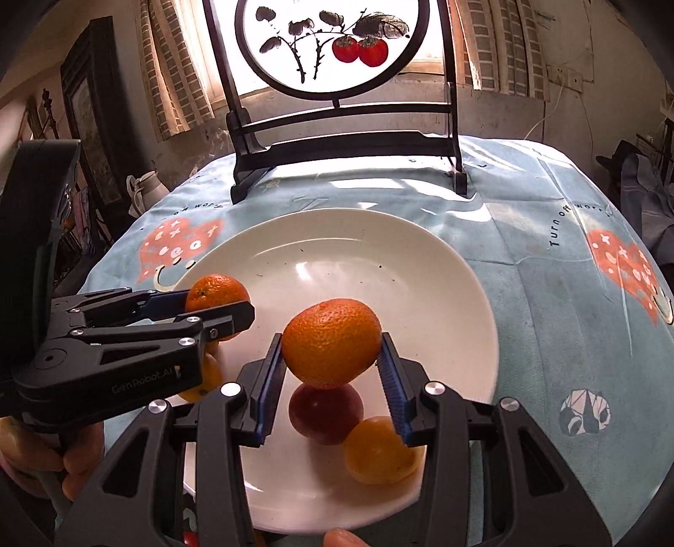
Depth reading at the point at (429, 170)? The camera sees the point at (429, 170) at a depth of 0.351 m.
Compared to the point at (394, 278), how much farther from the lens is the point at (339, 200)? With the point at (394, 278) set to zero depth, the point at (339, 200) sits at 0.110 m.
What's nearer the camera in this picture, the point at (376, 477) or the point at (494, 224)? Comparing how far the point at (376, 477) and the point at (494, 224) are from the camera, the nearer is the point at (376, 477).
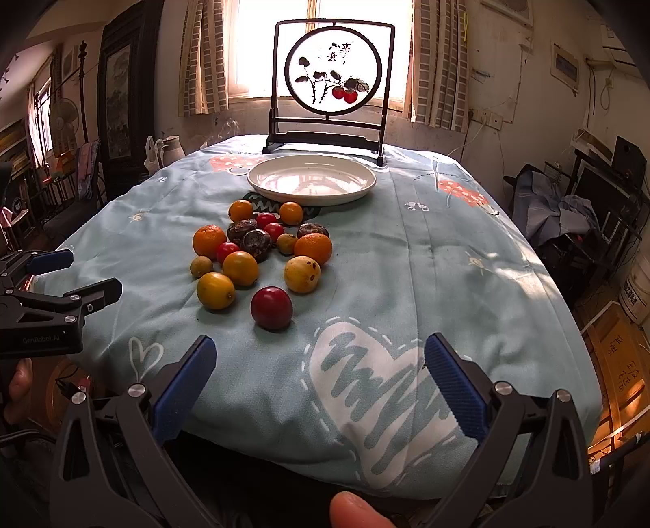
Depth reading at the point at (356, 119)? The camera sees the point at (356, 119) at a depth of 1.183 m.
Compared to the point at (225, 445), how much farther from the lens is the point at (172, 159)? With the point at (225, 445) set to zero depth, the point at (172, 159) sits at 0.860 m.
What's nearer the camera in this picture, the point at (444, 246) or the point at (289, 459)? Comparing how far the point at (444, 246) and the point at (289, 459) are from the camera, the nearer is the point at (289, 459).
